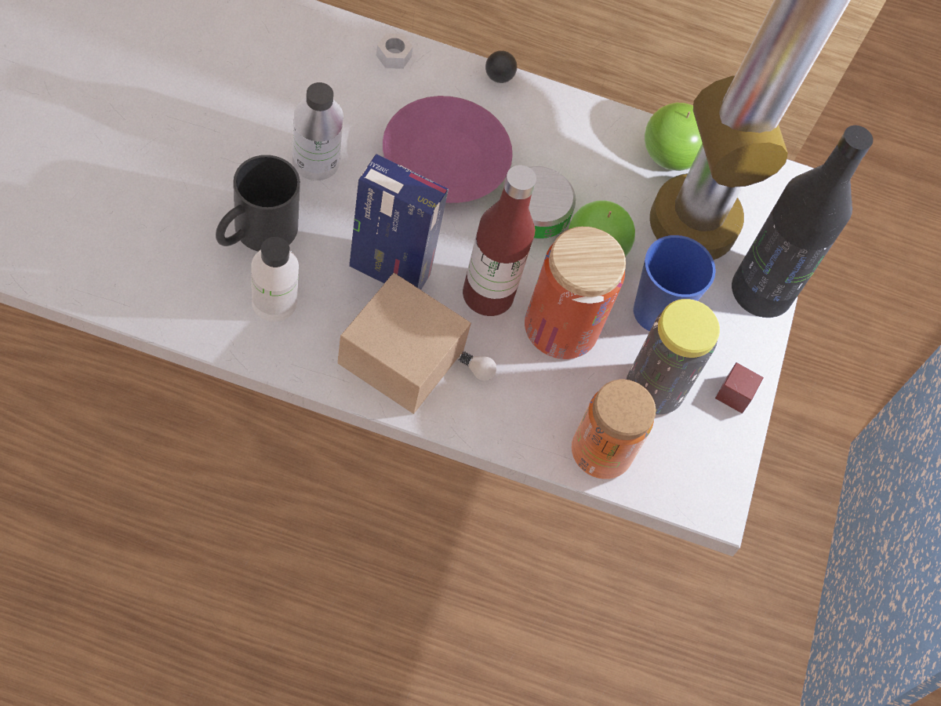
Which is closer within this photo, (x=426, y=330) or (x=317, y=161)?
(x=426, y=330)

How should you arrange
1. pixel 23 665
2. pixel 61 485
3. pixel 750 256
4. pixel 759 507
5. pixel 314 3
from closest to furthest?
1. pixel 750 256
2. pixel 314 3
3. pixel 23 665
4. pixel 61 485
5. pixel 759 507

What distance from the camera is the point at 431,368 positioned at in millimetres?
1461

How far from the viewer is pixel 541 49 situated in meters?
2.07

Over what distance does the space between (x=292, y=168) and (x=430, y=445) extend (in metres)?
0.34

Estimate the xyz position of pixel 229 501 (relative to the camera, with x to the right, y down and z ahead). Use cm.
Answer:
(-36.6, 22.5, 210.0)

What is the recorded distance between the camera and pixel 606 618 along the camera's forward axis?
2.09 m

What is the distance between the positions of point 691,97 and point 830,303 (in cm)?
55.4

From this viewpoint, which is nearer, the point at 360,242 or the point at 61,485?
the point at 360,242

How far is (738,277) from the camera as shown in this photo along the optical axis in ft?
5.30

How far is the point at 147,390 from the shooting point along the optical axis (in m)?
2.17

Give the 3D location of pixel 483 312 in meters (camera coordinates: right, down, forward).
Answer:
(0.015, -0.046, 1.570)

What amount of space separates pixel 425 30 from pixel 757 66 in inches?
32.64

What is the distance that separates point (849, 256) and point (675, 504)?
3.687ft

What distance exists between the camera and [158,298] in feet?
5.02

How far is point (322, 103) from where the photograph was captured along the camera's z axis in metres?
1.52

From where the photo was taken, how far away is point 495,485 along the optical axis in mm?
2170

